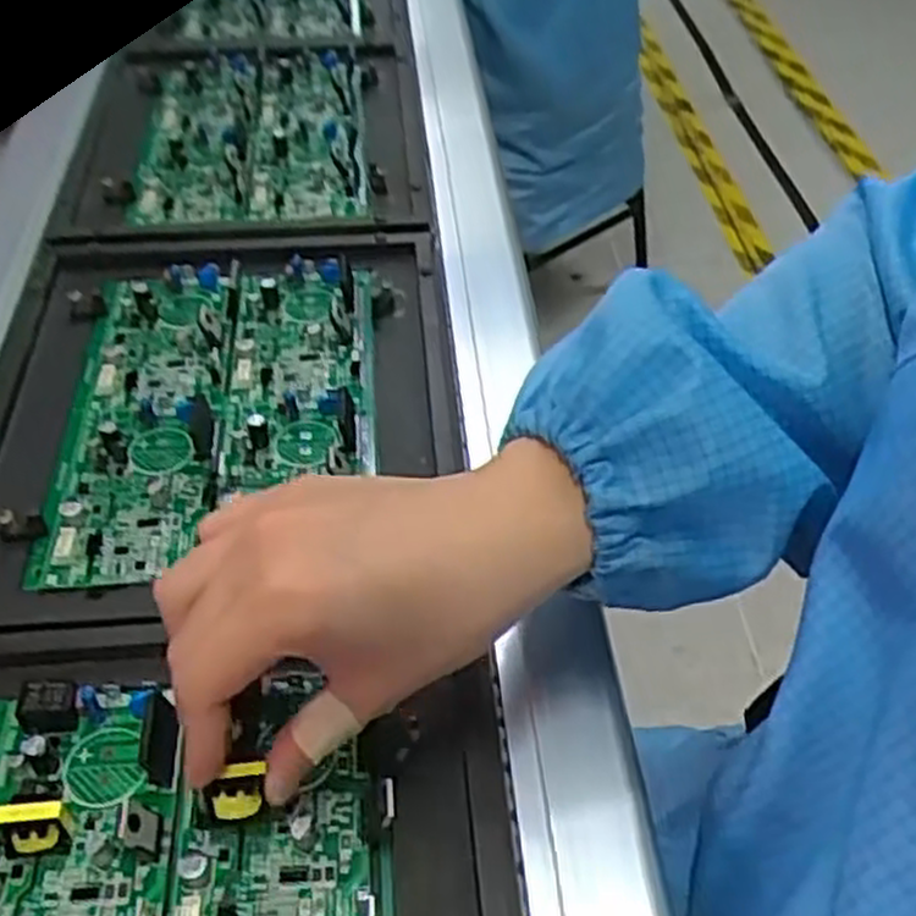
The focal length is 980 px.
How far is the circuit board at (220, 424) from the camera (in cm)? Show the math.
Opposite edges: (57, 461), (375, 461)
Physical size ≈ 16.2 cm
Apparent size = 375 - 57 = 318 px
Distance from the camera = focal length × physical size / apparent size = 980 × 16.2 / 318 = 49.9 cm
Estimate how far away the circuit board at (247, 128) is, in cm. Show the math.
Opposite edges: (137, 167), (365, 167)
Physical size ≈ 15.8 cm
Apparent size = 365 - 137 = 228 px
Distance from the camera = focal length × physical size / apparent size = 980 × 15.8 / 228 = 67.9 cm
